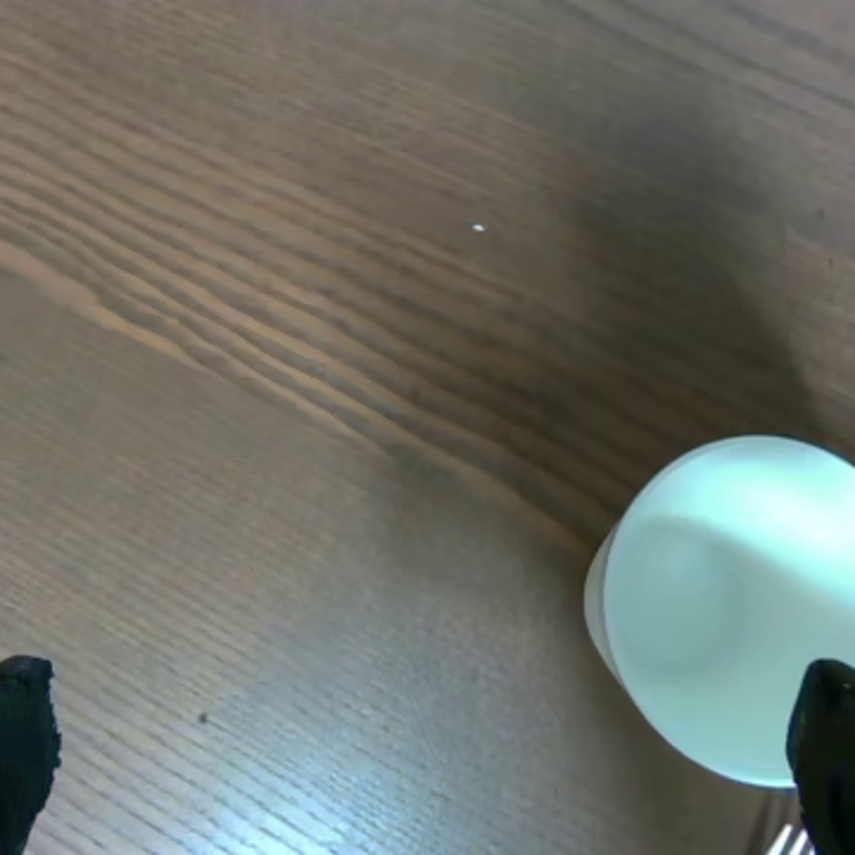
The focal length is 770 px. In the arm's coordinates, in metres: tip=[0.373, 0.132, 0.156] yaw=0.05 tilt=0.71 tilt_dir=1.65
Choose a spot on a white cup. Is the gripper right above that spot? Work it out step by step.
White cup: pixel (763, 573)
Spot straight below the gripper: (418, 653)
Offset right in the image ≈ 0.110 m
Offset up in the image ≈ 0.027 m
Image right, in the arm's axes = (cos(yaw), sin(yaw)) = (cos(0.05), sin(0.05)) = (0.999, 0.050)
Image up, in the arm's axes = (-sin(yaw), cos(yaw)) = (-0.050, 0.999)
Move = offset right × image right + offset up × image up = 0.110 × (0.999, 0.050) + 0.027 × (-0.050, 0.999) = (0.109, 0.032) m
New position = tip + move = (0.373, 0.132) + (0.109, 0.032) = (0.482, 0.164) m
Length of the move = √(0.109² + 0.032²) = 0.114 m
Lined up (within 0.02 m)? 0.114 ≥ 0.02, so no
